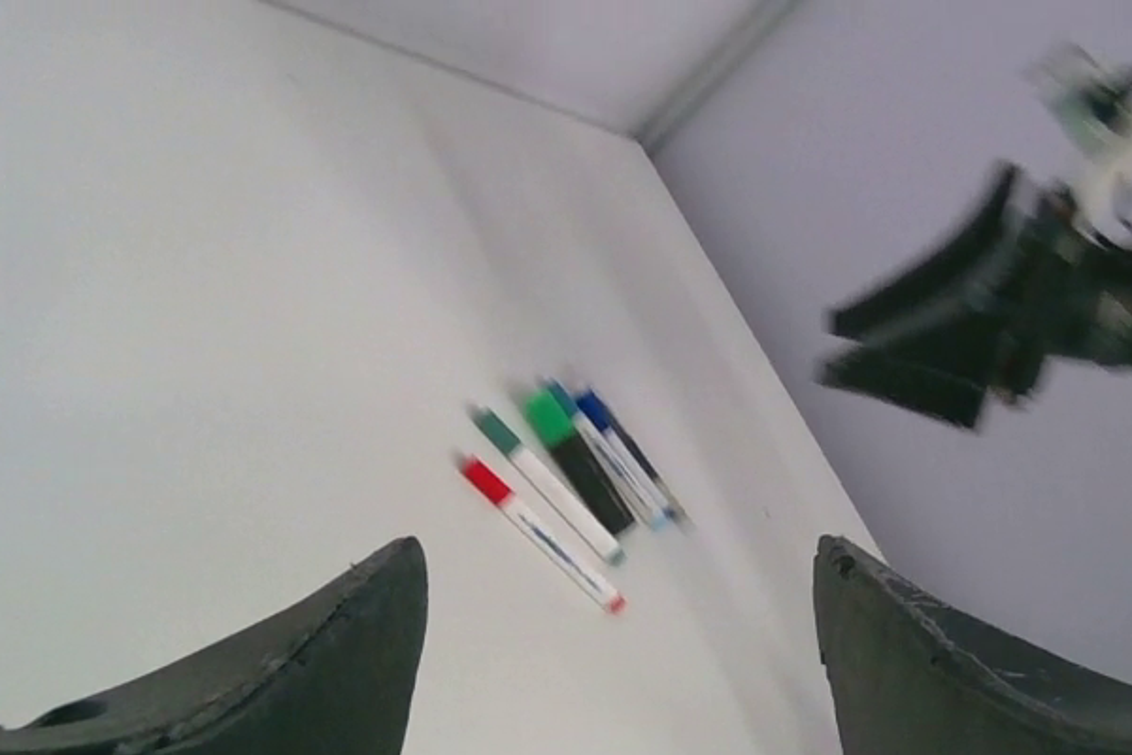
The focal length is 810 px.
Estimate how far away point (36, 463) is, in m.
0.307
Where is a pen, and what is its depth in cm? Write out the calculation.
Pixel: (493, 489)
Endpoints: (460, 458), (620, 610)
Apparent size = sqrt((620 - 460)**2 + (610 - 458)**2) = 221 px
Real size ~ 13.1 cm
Depth = focal length * real size / apparent size = 810 * 13.1 / 221 = 48.0 cm
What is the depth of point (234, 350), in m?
0.395
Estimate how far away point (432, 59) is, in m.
0.680
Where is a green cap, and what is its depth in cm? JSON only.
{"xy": [487, 423], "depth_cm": 48.5}
